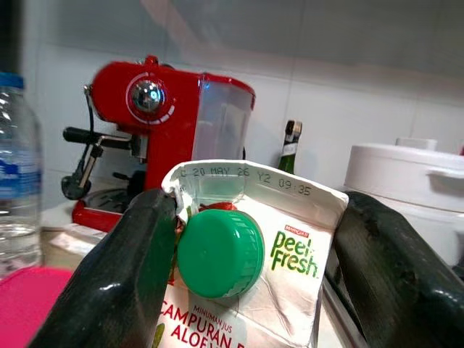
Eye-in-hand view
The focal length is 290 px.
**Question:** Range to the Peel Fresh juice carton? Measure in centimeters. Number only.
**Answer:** 9.2

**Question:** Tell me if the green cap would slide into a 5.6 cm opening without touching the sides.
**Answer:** Yes.

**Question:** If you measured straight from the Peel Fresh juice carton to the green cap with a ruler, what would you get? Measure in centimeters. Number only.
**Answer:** 2.4

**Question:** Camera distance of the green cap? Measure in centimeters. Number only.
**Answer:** 8.2

